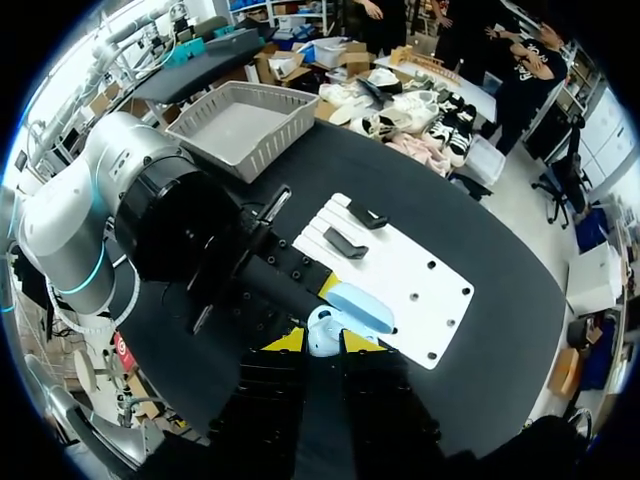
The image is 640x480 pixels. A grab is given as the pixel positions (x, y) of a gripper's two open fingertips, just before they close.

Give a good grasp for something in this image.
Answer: [[335, 258], [351, 237]]

